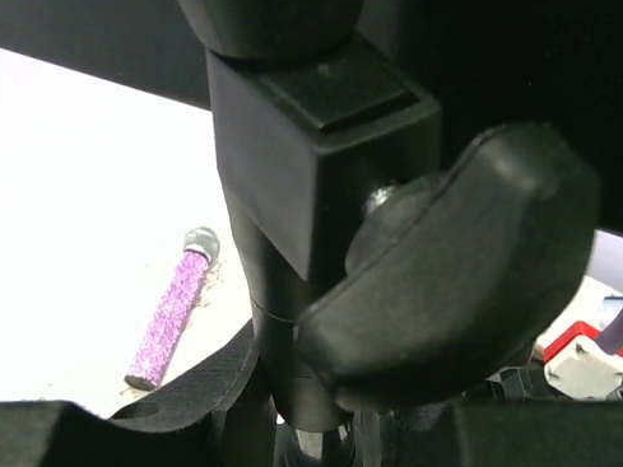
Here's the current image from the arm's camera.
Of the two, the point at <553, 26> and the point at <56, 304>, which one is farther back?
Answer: the point at <56, 304>
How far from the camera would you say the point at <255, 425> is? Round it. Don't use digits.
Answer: ten centimetres
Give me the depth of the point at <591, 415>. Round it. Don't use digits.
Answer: three centimetres
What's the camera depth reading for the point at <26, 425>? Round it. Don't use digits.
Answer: three centimetres
